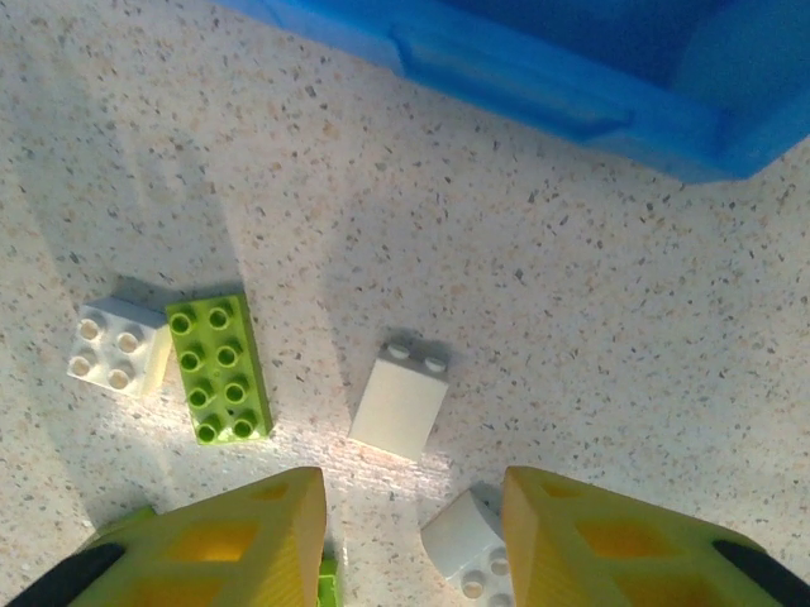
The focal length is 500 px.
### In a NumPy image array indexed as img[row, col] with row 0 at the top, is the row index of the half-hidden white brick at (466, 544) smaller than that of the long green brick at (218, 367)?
No

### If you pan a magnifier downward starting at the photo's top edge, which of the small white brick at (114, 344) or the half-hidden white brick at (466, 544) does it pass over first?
The small white brick

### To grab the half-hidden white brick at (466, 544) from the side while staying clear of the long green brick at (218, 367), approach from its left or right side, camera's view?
Right

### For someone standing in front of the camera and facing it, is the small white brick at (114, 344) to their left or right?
Right

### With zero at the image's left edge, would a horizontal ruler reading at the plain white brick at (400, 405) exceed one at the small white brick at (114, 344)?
Yes

